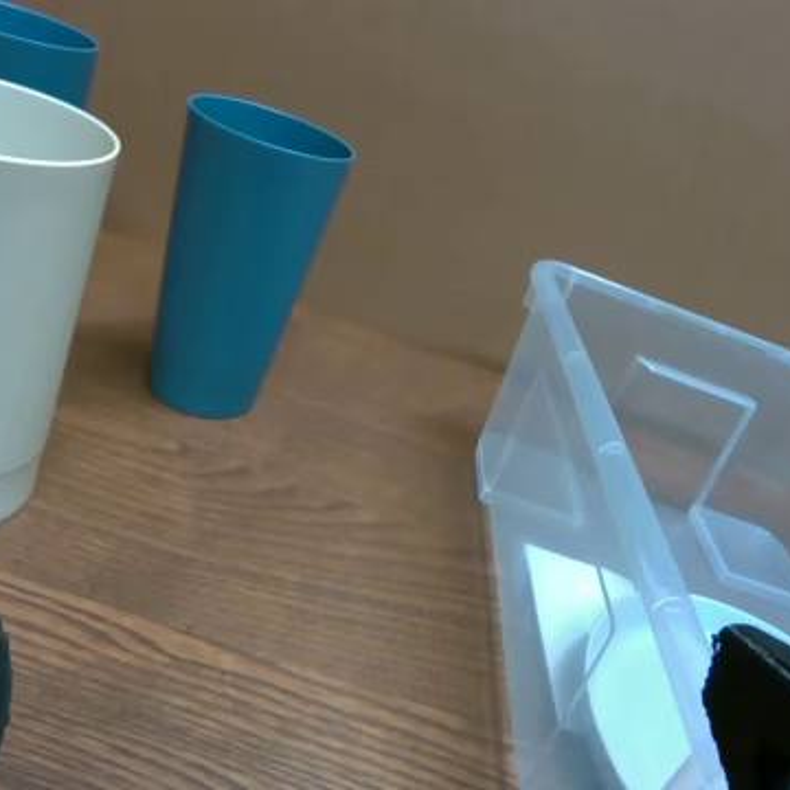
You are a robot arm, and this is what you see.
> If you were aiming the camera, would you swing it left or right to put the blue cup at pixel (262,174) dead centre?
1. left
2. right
1. left
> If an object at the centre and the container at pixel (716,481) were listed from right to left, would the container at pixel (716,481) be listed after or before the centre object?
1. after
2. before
2. before
